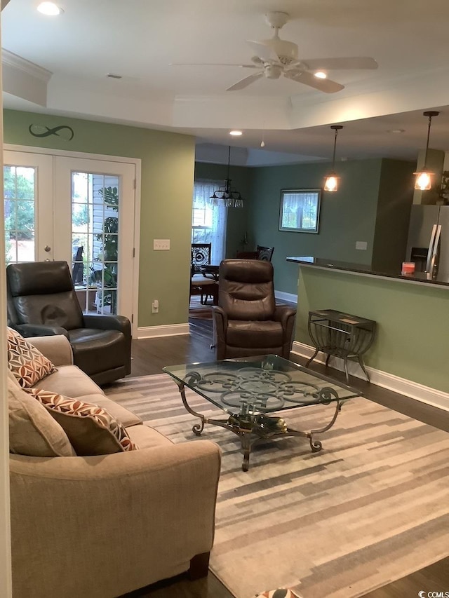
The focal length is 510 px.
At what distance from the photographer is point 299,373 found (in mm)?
3527

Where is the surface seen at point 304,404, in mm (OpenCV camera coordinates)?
(471, 621, 2967)

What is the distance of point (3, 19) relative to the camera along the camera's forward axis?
10.4 feet

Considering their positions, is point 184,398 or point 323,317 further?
point 323,317

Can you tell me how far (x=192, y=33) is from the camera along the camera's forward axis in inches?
131

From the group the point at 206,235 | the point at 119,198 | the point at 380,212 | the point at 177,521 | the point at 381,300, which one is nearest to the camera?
the point at 177,521

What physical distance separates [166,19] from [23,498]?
111 inches

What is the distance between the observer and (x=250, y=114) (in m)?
5.20

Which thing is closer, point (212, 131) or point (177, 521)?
point (177, 521)

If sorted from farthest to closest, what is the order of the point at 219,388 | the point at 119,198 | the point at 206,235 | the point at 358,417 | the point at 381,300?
1. the point at 206,235
2. the point at 119,198
3. the point at 381,300
4. the point at 358,417
5. the point at 219,388

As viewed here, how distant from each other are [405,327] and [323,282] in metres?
1.10

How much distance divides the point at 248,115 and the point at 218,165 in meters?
4.28

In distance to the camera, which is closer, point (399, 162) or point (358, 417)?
point (358, 417)

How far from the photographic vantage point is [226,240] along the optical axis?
9609 millimetres

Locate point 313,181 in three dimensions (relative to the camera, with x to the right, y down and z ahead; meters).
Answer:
(1.49, -1.96, 8.47)

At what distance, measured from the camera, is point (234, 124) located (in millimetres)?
5250

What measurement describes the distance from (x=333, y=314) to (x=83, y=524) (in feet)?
11.7

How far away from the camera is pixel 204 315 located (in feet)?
23.9

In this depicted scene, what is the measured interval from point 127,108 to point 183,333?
260 centimetres

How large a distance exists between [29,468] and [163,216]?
446 centimetres

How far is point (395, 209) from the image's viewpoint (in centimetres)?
757

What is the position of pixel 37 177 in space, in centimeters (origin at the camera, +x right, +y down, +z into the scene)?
(-186, -121, 503)

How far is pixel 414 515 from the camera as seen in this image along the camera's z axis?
2.58 meters
